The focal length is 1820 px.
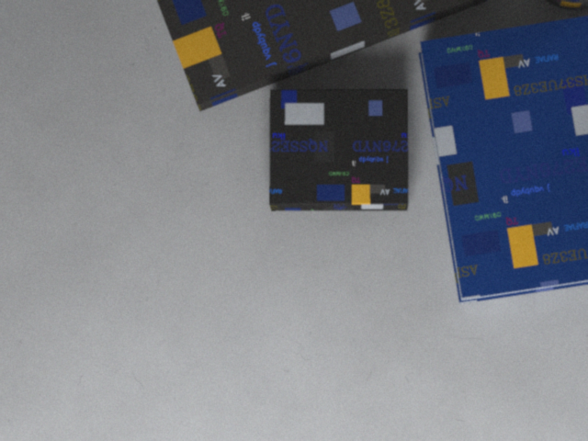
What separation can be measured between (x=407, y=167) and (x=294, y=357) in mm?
144

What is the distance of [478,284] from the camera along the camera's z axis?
3.806 ft

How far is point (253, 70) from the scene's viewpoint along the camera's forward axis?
1.194 meters

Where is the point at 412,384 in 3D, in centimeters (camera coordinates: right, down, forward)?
(7.7, 10.7, 118.4)

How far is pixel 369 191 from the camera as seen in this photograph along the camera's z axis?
117.3 cm

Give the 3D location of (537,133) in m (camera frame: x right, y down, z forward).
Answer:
(0.157, -0.056, 1.173)

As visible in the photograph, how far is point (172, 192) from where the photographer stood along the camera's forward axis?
3.961ft

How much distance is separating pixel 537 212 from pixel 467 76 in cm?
10.0

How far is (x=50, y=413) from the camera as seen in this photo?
118.9 cm

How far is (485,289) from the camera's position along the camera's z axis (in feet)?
3.804

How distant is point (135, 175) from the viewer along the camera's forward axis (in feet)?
3.969

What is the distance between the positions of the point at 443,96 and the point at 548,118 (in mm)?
69

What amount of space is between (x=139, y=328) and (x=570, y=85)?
32.2cm

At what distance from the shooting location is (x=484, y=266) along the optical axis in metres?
1.162

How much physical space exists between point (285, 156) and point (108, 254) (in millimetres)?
135

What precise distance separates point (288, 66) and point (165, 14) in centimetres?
8.8

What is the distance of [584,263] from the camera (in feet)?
3.805

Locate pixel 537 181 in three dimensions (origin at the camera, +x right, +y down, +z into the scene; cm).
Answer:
(15.6, -2.5, 116.8)
